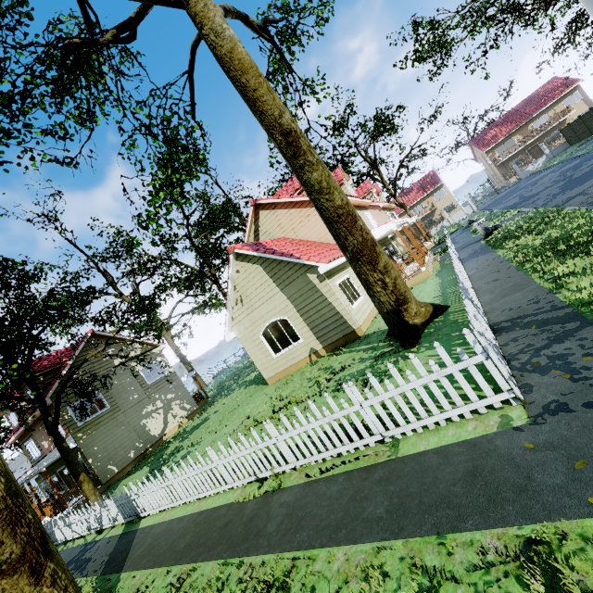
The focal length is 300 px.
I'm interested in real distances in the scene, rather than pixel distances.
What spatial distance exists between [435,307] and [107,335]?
22.7 metres

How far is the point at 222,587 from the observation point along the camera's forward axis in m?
4.11

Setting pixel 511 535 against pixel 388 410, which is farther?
pixel 388 410

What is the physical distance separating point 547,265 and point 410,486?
6.50 m

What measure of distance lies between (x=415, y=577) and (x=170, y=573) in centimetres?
482

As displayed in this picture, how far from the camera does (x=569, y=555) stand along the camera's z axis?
2197mm

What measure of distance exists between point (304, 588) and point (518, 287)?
24.2ft

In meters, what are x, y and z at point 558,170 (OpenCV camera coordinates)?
(21.67, -10.47, 24.55)

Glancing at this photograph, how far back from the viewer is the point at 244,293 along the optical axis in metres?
14.6

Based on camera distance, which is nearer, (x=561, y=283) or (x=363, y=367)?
(x=561, y=283)

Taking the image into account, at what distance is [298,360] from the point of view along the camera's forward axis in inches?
559

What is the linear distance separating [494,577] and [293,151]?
28.8 feet

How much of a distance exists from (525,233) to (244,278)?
1201 centimetres

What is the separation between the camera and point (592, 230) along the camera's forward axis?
7.52 m

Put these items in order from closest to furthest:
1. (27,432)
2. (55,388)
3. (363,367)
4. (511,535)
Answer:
(511,535), (363,367), (55,388), (27,432)

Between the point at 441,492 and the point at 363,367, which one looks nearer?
the point at 441,492

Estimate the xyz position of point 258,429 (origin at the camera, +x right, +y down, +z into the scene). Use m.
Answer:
(-1.19, 4.21, 9.40)

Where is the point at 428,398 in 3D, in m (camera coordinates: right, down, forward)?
(1.92, 1.49, 4.32)

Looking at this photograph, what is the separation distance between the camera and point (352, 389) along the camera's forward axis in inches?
189

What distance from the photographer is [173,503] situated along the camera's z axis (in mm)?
7949

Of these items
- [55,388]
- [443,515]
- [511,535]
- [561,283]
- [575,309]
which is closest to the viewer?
[511,535]

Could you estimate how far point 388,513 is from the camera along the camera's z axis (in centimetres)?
351

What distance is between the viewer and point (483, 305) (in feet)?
24.6
